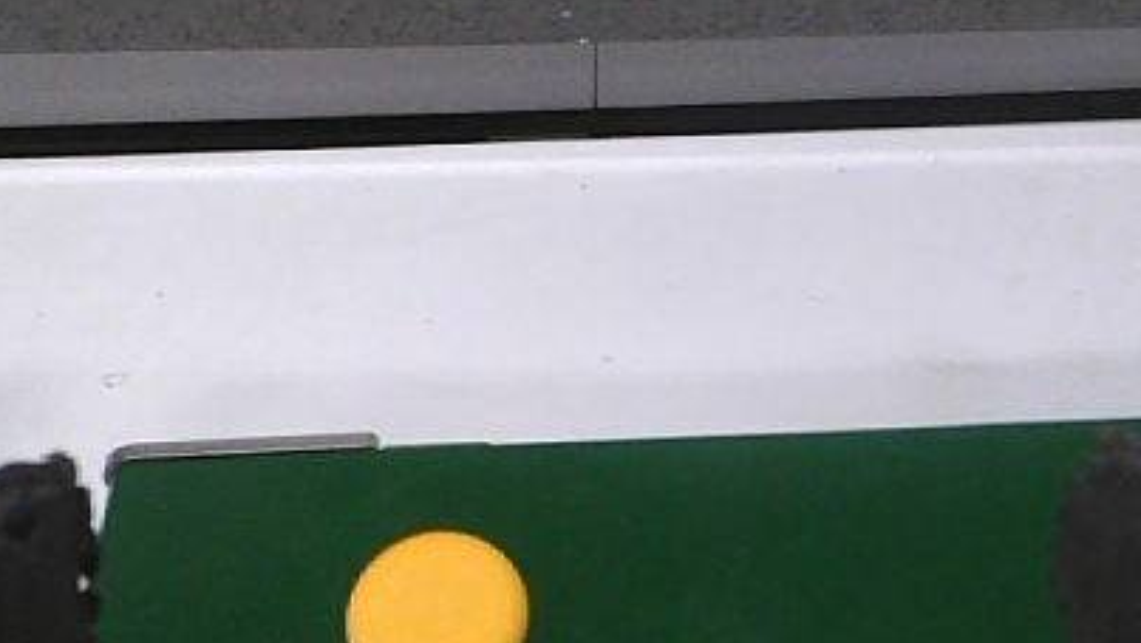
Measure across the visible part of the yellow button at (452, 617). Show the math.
Physical size ~ 3.8 cm
Edge pixels: (346, 617), (528, 617)
Size in the image = 528 - 346 = 182 px
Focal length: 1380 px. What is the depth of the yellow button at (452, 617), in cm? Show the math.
Depth = focal length * physical size / size in the image = 1380 * 3.8 / 182 = 28.8 cm
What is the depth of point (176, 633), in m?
0.370
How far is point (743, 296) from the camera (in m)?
0.527
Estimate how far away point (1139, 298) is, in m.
0.523
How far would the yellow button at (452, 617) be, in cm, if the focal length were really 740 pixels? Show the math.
Depth = focal length * physical size / size in the image = 740 * 3.8 / 182 = 15.5 cm
